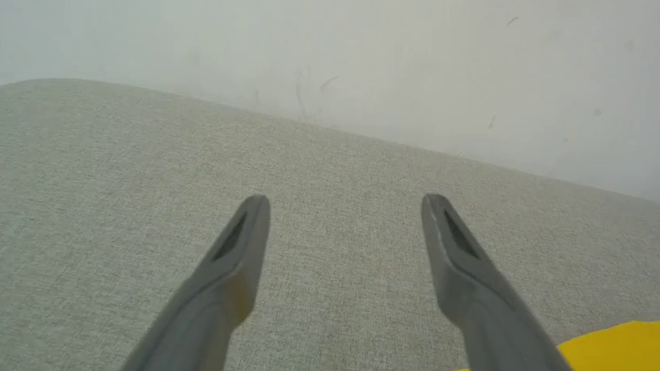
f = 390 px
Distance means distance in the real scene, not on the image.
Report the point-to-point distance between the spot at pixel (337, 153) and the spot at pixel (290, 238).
127 mm
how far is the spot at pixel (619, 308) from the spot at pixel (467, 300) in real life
237 mm
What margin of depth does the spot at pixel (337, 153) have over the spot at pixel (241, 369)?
176 mm
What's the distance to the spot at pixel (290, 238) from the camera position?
252 mm
